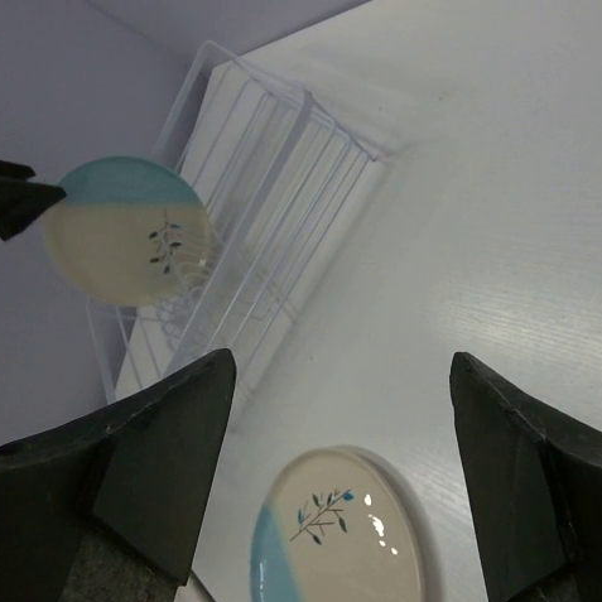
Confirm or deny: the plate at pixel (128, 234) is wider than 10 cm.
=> Yes
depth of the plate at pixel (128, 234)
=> 0.648 m
